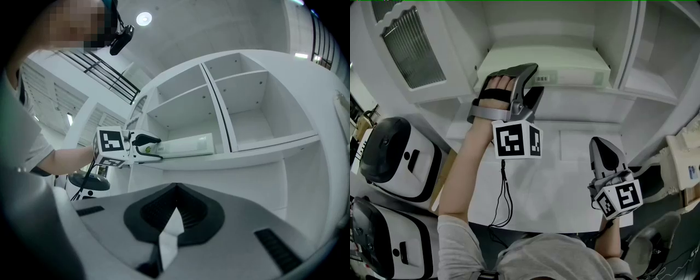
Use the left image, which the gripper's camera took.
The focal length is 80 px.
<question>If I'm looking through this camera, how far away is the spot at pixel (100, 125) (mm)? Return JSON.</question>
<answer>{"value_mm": 2221}</answer>
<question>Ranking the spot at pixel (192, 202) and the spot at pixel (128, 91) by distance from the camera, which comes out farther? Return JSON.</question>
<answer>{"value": "spot at pixel (128, 91)"}</answer>
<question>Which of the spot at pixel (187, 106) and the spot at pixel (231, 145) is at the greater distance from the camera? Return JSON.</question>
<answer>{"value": "spot at pixel (187, 106)"}</answer>
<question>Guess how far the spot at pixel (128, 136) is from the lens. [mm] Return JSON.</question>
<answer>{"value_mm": 204}</answer>
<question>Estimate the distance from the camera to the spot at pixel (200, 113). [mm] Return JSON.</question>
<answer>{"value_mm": 477}</answer>
